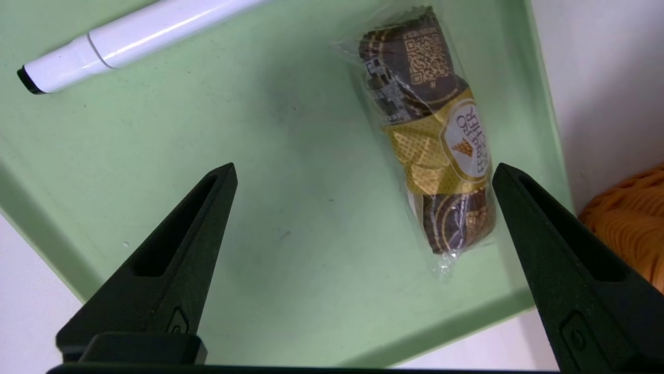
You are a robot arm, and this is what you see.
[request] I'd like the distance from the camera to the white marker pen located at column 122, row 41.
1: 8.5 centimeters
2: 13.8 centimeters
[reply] 2: 13.8 centimeters
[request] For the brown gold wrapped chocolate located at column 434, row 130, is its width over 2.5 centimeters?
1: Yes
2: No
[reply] 1: Yes
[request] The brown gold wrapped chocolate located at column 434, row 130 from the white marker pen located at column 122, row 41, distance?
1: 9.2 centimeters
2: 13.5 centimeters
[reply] 2: 13.5 centimeters
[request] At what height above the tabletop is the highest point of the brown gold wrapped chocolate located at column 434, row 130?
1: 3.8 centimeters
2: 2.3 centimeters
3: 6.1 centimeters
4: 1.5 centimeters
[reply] 1: 3.8 centimeters
